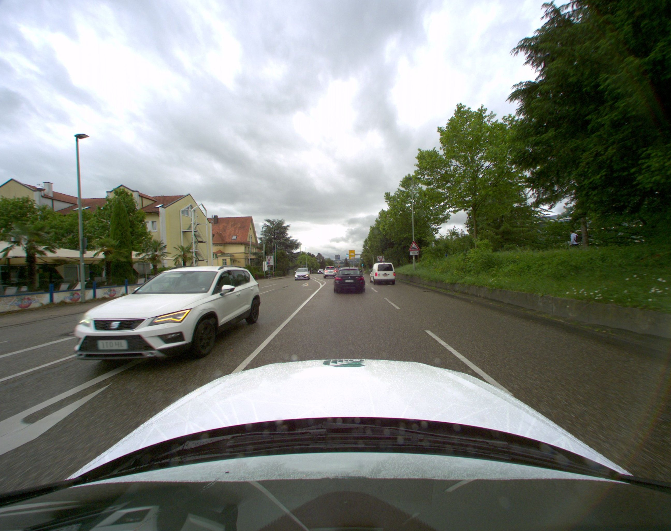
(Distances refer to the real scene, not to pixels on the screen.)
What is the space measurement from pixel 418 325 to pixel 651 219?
7636mm

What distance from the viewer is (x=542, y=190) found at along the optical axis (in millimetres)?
6810

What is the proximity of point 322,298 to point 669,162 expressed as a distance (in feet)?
34.8

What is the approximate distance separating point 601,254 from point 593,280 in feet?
4.77

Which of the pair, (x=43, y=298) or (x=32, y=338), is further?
(x=43, y=298)

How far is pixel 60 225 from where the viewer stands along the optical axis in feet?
91.4

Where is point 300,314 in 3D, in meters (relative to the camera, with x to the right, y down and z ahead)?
(-1.25, 1.58, 7.94)

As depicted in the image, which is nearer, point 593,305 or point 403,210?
point 593,305

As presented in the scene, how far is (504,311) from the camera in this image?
8.21 metres

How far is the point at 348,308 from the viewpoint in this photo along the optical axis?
900 cm

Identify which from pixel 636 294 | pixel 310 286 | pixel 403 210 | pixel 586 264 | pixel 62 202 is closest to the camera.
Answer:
pixel 636 294

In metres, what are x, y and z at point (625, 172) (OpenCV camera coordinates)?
(5.69, -1.81, 5.01)

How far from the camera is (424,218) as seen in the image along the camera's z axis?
1059 inches

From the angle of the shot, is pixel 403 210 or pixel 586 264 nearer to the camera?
pixel 586 264

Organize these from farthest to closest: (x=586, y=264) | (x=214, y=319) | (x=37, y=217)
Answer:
(x=37, y=217) → (x=586, y=264) → (x=214, y=319)

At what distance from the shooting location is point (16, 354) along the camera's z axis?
4.90 metres

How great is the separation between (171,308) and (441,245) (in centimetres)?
1884

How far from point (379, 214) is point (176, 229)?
3370cm

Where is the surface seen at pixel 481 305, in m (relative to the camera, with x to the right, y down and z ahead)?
(5.36, 1.55, 9.51)

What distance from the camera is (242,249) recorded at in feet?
218

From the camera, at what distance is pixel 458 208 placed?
16002 millimetres

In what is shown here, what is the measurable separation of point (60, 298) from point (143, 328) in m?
13.8

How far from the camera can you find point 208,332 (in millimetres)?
4578
